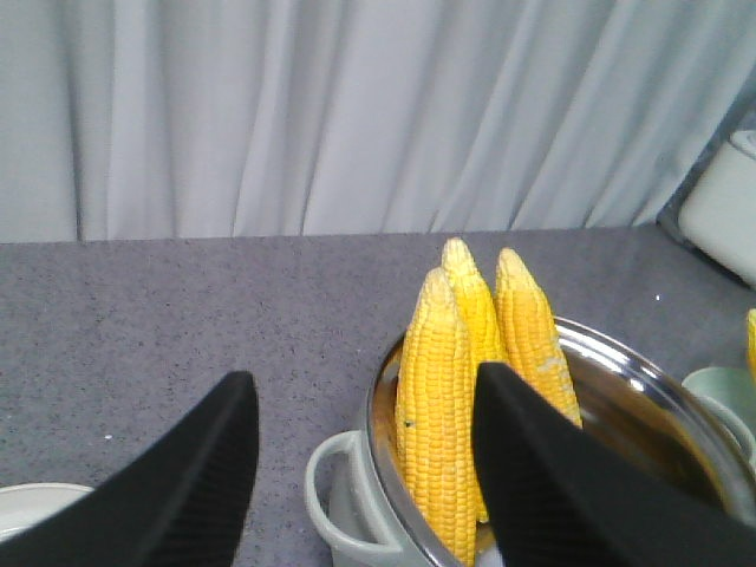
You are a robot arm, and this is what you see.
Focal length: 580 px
<question>How long is a straight line from the fingertips to the white plate (centimeters)?</question>
<answer>The white plate sits 35.2 cm from the gripper's fingertips.</answer>
<question>What side-to-side motion aligns the claw with the corn @ (x=523, y=312) (centimeters)?</question>
<answer>To line the gripper up with the corn @ (x=523, y=312), it needs to move 11.4 cm right.</answer>
<question>Along the approach axis only, how far from the fingertips to the corn @ (x=523, y=312) (centimeters)?</question>
<answer>The axial distance from the jaws to the corn @ (x=523, y=312) is 26.0 cm.</answer>
